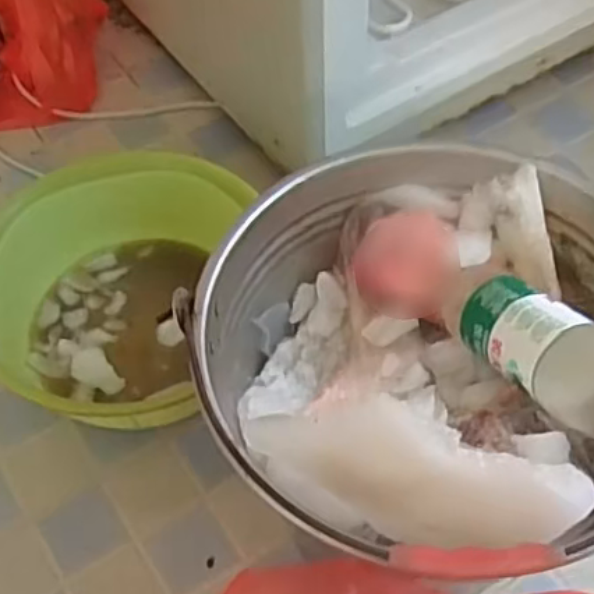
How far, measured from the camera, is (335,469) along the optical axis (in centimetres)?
45.1

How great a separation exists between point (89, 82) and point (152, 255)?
0.976 ft

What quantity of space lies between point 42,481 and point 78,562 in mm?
93

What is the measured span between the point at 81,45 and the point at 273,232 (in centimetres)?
55.9

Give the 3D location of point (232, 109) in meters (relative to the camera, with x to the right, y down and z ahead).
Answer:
(-0.079, -0.224, 0.984)

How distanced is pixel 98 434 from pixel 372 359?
0.991 ft

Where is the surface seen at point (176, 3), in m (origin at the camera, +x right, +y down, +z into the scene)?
(-0.150, -0.362, 1.024)

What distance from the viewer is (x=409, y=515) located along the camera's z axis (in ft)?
1.50

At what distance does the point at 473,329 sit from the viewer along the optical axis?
0.56 meters

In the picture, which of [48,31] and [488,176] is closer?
[488,176]

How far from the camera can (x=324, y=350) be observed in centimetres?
63.7

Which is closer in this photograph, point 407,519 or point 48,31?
point 407,519

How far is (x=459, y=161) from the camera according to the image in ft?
1.97

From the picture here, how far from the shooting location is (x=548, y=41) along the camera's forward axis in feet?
3.25

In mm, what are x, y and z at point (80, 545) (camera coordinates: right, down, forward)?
(-198, 227, 702)

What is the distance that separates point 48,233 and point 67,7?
32.4 centimetres

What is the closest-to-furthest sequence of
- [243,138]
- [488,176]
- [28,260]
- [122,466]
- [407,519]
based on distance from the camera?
[407,519], [488,176], [122,466], [28,260], [243,138]

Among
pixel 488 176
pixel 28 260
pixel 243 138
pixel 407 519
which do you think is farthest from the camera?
pixel 243 138

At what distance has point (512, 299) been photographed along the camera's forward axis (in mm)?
542

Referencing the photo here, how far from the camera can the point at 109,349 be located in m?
0.80

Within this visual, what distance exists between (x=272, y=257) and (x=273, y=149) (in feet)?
1.13

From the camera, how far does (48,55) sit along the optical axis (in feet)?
3.30
